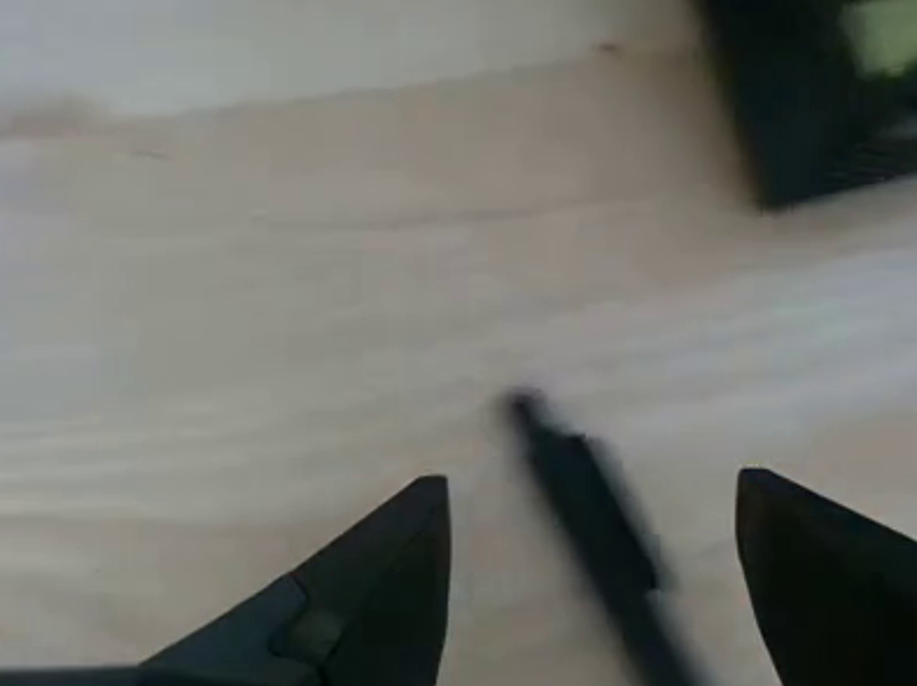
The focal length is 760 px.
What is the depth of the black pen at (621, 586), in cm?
12.5
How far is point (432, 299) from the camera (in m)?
0.132
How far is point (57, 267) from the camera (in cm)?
12.3
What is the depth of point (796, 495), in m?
0.094
